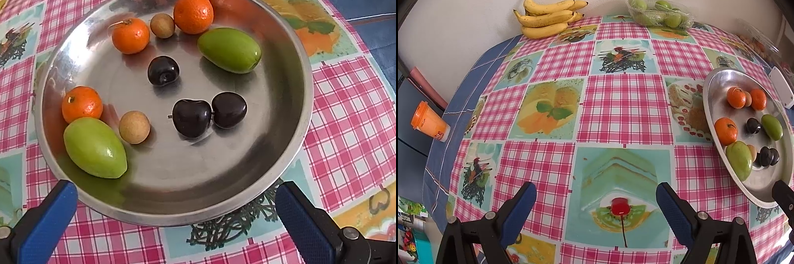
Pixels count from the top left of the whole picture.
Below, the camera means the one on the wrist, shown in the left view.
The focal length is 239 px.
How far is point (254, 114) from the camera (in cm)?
18.6
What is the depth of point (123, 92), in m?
0.22
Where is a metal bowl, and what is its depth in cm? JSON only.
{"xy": [295, 42], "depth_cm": 17.2}
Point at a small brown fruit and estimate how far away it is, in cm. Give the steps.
Pixel: (134, 126)
Edges: (122, 115), (146, 139)
Span in the image = √((146 − 122)² + (139 − 115)²) = 34 px
Real span ≈ 2.5 cm
Distance from the camera = focal length × real span / span in the image = 239 × 2.5 / 34 = 17.6 cm
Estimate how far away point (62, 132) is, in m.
0.19
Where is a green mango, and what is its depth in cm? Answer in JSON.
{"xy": [94, 148], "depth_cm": 16.0}
